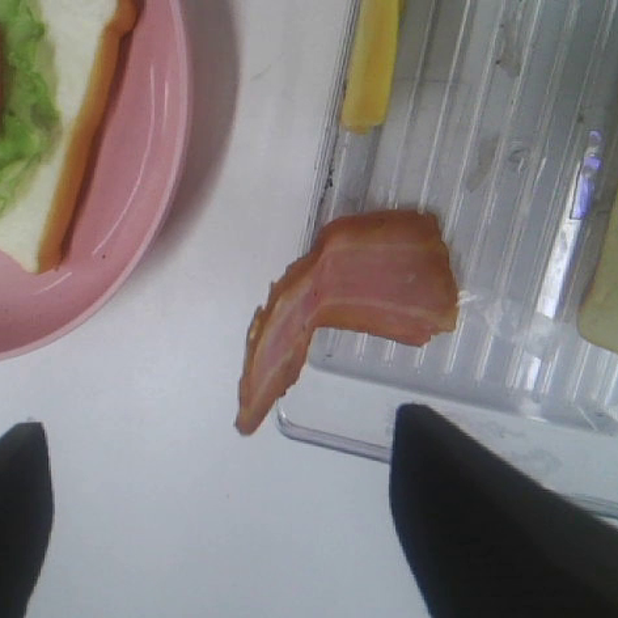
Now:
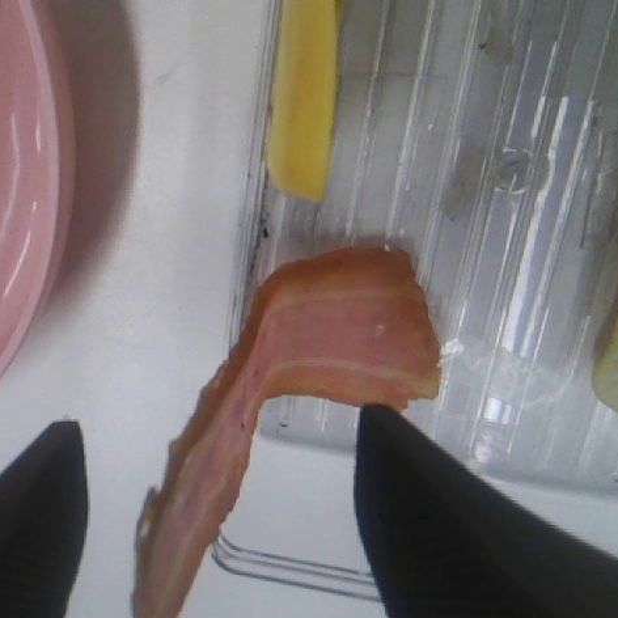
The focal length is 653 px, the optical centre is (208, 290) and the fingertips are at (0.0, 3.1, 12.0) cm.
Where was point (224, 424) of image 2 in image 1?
[296, 307]
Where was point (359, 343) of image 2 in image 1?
[394, 287]
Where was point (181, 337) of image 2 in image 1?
[253, 279]
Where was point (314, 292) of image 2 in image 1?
[362, 242]
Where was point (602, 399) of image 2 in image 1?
[584, 337]
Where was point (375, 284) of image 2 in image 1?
[409, 240]
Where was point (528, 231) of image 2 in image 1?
[528, 204]
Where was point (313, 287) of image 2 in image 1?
[361, 238]
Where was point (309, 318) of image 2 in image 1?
[356, 264]
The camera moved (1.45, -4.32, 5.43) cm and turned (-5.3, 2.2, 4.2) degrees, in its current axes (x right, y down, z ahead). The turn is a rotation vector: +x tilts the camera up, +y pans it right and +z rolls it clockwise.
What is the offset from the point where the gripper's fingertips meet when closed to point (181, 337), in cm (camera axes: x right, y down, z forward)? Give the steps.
Same point in image 1: (253, 279)
Lens distortion: small
Without the rotation = (253, 279) rotated by (5.3, -2.2, -4.2) degrees = (225, 216)
Shift in y = 216 - 337 = -121 px
Pixels from centre = 216 - 290 = -74 px
Depth = (focal length * move down - pixels from centre * move ahead) / shift = (653 * (-4.32) - (-74) * 5.43) / (-121) = (-2820.96 - (-401.82)) / (-121) = -2419.14 / (-121) = 20.0 cm
Right of the camera = (x - centre x) * depth / focal length = (181 - 208) * 20.0 / 653 = -0.8 cm
Down from the camera = (y - centre y) * depth / focal length = (337 - 290) * 20.0 / 653 = 1.4 cm
From the fingertips = (right, down, depth) - fingertips = (-0.8, 1.4, 20.0) - (0.0, 3.1, 12.0) = (-0.8, -1.7, 8.0) cm
Between the fingers? no
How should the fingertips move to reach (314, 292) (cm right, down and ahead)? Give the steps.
Same point in image 1: (362, 242)
Lens distortion: small
Without the rotation = (362, 242) rotated by (5.3, -2.2, -4.2) degrees = (331, 171)
Shift in y = 171 - 292 = -121 px
Pixels from centre = 171 - 290 = -119 px
Depth = (focal length * move down - pixels from centre * move ahead) / shift = (653 * (-4.32) - (-119) * 5.43) / (-121) = (-2820.96 - (-646.17)) / (-121) = -2174.79 / (-121) = 18.0 cm
Right of the camera = (x - centre x) * depth / focal length = (314 - 208) * 18.0 / 653 = 2.9 cm
Down from the camera = (y - centre y) * depth / focal length = (292 - 290) * 18.0 / 653 = 0.1 cm
From the fingertips = (right, down, depth) - fingertips = (2.9, 0.1, 18.0) - (0.0, 3.1, 12.0) = (2.9, -3.0, 6.0) cm
Between the fingers? no
